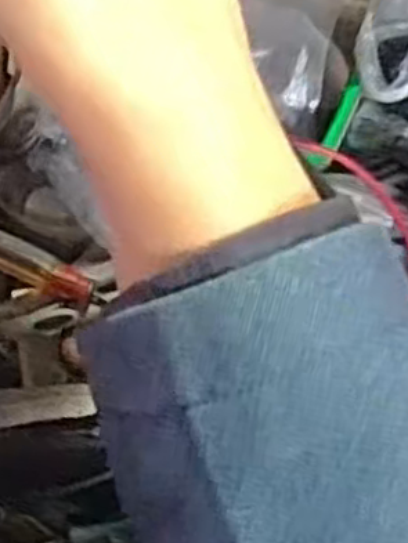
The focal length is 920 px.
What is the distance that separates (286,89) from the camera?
0.433 meters

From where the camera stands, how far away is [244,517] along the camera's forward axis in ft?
0.672

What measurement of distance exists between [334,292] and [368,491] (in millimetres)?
41

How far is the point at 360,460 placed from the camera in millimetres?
202

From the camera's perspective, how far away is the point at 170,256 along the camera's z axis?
0.202 meters

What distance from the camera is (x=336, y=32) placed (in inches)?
16.87

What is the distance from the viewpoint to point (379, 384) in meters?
0.204

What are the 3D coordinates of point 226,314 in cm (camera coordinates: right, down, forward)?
(0.4, 0.9, 19.9)

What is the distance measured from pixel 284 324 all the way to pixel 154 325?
0.028 metres

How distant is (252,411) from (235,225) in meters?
0.039

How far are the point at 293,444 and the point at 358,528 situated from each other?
20 millimetres

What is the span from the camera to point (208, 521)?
0.209 metres

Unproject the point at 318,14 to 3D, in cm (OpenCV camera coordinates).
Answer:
(5.4, -12.0, 42.6)

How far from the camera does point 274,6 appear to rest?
421mm

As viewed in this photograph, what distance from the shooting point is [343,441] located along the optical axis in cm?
20.2

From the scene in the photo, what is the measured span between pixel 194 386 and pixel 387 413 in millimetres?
40

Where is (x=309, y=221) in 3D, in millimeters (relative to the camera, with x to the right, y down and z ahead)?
(23, -12, 211)
